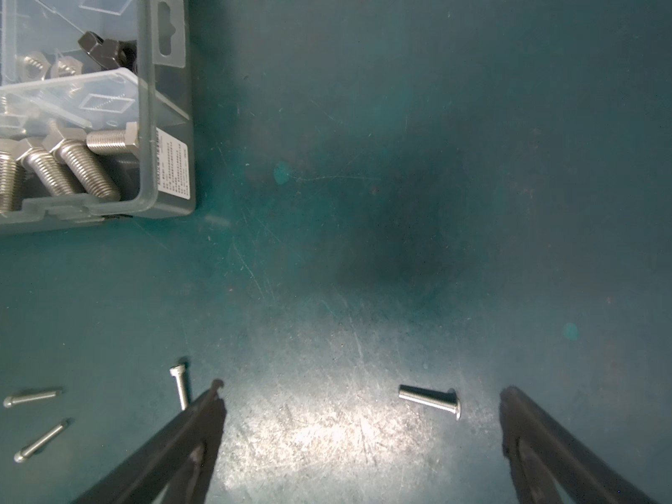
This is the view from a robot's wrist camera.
- camera depth of the surface at (641, 21): 6.5 inches.
- spatial distance the thin silver screw @ (429, 401) to the worktop @ (425, 174): 5.4 inches.
- range to the thin silver screw @ (429, 401): 7.0 inches.
